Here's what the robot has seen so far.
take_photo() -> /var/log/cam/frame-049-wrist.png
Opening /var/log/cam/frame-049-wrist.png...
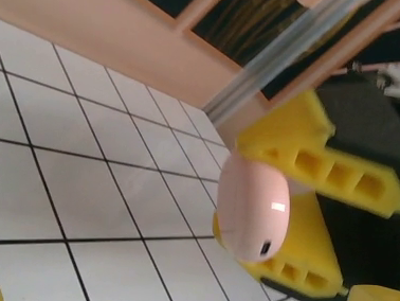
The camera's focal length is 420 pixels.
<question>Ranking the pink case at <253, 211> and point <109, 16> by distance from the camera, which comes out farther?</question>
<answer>point <109, 16></answer>
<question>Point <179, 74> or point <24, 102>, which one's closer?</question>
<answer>point <24, 102></answer>
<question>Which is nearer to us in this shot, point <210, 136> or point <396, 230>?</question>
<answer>point <396, 230></answer>
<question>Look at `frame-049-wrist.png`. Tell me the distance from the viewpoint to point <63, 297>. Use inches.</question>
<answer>11.6 inches</answer>
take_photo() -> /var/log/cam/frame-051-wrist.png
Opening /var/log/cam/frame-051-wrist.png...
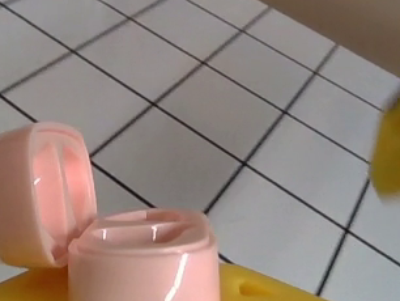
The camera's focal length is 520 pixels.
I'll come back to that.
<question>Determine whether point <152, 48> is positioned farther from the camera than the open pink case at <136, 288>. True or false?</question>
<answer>true</answer>
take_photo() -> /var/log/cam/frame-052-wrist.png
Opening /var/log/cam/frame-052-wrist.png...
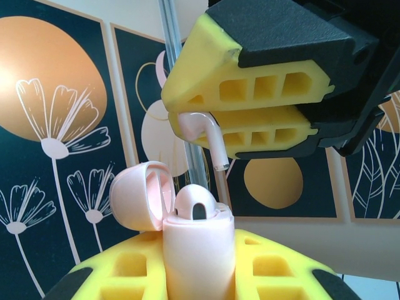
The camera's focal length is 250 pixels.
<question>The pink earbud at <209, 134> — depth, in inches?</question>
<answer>4.0 inches</answer>
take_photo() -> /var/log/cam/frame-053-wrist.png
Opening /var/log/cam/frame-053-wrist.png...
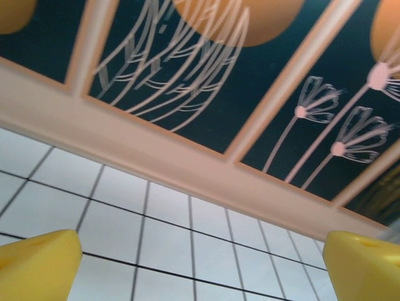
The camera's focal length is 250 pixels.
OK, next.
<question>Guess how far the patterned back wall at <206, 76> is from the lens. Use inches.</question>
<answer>18.2 inches</answer>
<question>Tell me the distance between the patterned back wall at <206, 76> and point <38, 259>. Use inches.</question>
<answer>17.1 inches</answer>
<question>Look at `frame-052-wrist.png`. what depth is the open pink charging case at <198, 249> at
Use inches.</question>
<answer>2.3 inches</answer>
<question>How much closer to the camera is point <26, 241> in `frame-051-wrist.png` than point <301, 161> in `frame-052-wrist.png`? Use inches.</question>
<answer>24.0 inches</answer>
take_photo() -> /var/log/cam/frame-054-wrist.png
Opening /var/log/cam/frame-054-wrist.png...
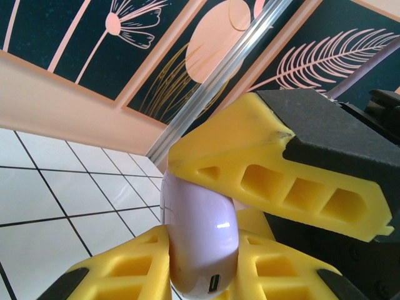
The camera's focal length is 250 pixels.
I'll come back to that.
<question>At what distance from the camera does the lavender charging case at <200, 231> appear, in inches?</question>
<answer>2.8 inches</answer>
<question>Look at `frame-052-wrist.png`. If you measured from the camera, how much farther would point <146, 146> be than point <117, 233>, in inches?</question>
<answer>4.6 inches</answer>
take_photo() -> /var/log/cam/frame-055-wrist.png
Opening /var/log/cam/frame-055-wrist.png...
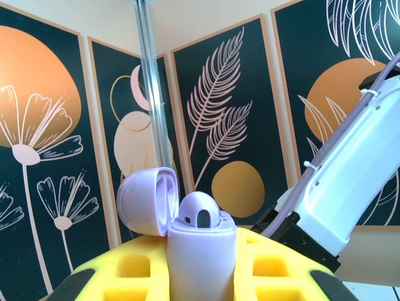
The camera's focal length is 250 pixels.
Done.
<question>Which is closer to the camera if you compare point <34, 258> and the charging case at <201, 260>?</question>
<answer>the charging case at <201, 260></answer>
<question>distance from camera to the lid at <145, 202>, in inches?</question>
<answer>2.9 inches</answer>
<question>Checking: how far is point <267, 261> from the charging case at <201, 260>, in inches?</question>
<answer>0.8 inches</answer>
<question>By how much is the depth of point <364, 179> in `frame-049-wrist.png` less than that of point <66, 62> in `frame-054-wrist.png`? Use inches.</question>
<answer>11.0 inches</answer>
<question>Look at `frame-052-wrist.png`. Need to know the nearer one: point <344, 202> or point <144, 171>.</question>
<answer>point <144, 171></answer>
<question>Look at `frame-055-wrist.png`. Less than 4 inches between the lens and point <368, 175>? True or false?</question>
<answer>false</answer>
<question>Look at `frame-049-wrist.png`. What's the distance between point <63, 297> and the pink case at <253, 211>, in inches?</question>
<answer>7.7 inches</answer>
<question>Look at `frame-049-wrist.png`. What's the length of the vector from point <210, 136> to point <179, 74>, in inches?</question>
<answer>5.1 inches</answer>
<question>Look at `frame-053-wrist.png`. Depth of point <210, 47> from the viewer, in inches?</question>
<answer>17.2 inches</answer>
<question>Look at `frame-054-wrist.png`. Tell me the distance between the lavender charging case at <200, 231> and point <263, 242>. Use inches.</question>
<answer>0.9 inches</answer>
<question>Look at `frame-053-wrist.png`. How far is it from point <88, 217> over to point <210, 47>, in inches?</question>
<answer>14.0 inches</answer>
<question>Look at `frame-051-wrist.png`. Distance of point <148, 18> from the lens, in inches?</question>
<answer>22.9 inches</answer>
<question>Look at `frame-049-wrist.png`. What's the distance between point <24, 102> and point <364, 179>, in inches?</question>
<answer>13.8 inches</answer>
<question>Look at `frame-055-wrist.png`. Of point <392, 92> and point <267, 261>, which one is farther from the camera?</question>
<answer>point <392, 92></answer>
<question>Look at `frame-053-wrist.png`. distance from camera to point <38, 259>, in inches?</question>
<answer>2.7 inches</answer>
